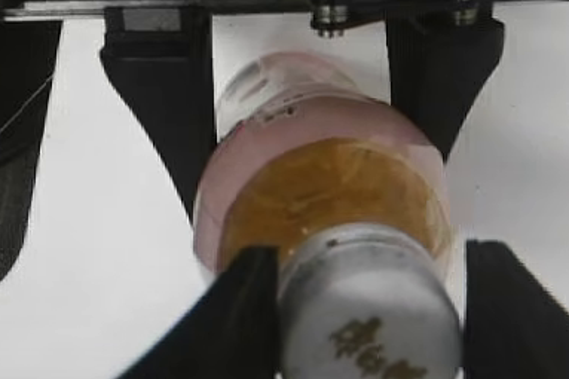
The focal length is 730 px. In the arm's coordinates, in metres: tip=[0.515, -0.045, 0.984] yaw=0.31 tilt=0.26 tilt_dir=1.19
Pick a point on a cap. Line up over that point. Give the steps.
Cap: pixel (370, 326)
Going straight down, the gripper lands at: (375, 302)
Error right in the image ≈ -0.004 m
Error up in the image ≈ 0.002 m
Image right, in the arm's axes = (cos(yaw), sin(yaw)) = (cos(0.31), sin(0.31)) = (0.952, 0.305)
Image up, in the arm's axes = (-sin(yaw), cos(yaw)) = (-0.305, 0.952)
Move = error right × image right + error up × image up = -0.004 × (0.952, 0.305) + 0.002 × (-0.305, 0.952) = (-0.004, 0.001) m
Target = tip + move = (0.515, -0.045) + (-0.004, 0.001) = (0.511, -0.044) m
Length of the move = √((-0.004)² + 0.001²) = 0.004 m
Lined up before the move (within 0.02 m)? 0.004 < 0.02, so yes
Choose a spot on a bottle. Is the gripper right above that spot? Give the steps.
Bottle: pixel (321, 173)
Going straight down, the gripper lands at: (375, 302)
Error right in the image ≈ -0.006 m
Error up in the image ≈ 0.015 m
Image right, in the arm's axes = (cos(yaw), sin(yaw)) = (cos(0.31), sin(0.31)) = (0.952, 0.305)
Image up, in the arm's axes = (-sin(yaw), cos(yaw)) = (-0.305, 0.952)
Move = error right × image right + error up × image up = -0.006 × (0.952, 0.305) + 0.015 × (-0.305, 0.952) = (-0.010, 0.012) m
Target = tip + move = (0.515, -0.045) + (-0.010, 0.012) = (0.505, -0.033) m
Length of the move = √((-0.010)² + 0.012²) = 0.016 m
Lined up (within 0.02 m)? 0.016 < 0.02, so yes
